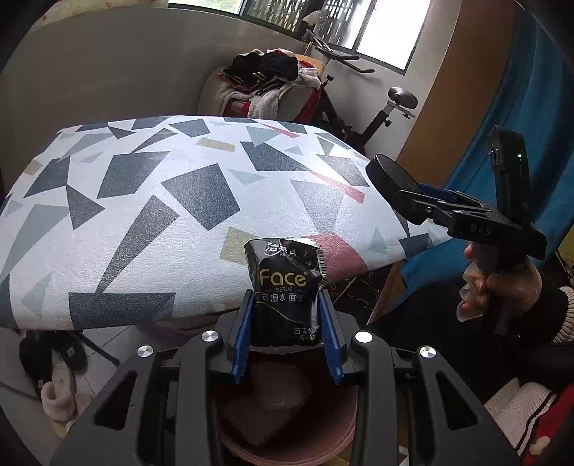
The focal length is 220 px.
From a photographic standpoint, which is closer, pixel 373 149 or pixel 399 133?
pixel 399 133

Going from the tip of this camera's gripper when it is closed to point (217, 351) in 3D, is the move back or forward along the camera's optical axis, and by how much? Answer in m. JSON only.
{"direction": "back", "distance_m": 0.058}

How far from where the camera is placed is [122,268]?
0.573ft

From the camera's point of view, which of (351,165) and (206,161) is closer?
(206,161)

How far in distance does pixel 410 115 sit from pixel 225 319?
1504 mm

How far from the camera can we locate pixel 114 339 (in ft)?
1.560

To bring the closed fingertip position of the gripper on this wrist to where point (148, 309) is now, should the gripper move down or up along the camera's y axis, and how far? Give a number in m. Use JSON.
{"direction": "down", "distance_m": 0.028}

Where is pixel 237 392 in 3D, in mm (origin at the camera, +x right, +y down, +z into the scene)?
(-91, 293, 339)

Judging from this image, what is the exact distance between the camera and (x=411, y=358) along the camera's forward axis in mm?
66

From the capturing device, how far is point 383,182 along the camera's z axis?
0.639 ft

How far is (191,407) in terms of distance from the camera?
0.042 metres

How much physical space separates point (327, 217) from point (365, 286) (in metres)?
0.704

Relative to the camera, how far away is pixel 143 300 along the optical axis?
0.164 meters

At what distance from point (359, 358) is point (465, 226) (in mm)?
129

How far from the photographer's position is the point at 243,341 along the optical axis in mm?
81

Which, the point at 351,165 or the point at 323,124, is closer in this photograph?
the point at 351,165

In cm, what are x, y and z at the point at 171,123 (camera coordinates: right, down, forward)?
(-29.7, -30.2, 46.4)

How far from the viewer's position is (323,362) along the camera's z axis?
396mm

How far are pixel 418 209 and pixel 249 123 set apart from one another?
55.4 centimetres

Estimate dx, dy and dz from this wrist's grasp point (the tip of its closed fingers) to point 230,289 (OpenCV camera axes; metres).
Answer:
(-0.052, 0.013, 0.073)

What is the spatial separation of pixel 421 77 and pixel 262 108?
119.8 centimetres

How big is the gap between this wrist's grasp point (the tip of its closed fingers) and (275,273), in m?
0.020

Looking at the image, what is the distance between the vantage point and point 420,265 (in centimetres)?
84.8

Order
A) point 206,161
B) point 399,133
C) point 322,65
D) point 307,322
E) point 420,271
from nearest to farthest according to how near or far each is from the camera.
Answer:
point 307,322 < point 206,161 < point 420,271 < point 322,65 < point 399,133

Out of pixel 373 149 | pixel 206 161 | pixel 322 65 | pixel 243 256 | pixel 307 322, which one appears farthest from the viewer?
pixel 373 149

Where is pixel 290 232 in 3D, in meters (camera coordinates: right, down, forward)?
(0.007, -0.007, 0.279)

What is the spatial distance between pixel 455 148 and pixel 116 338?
1.547m
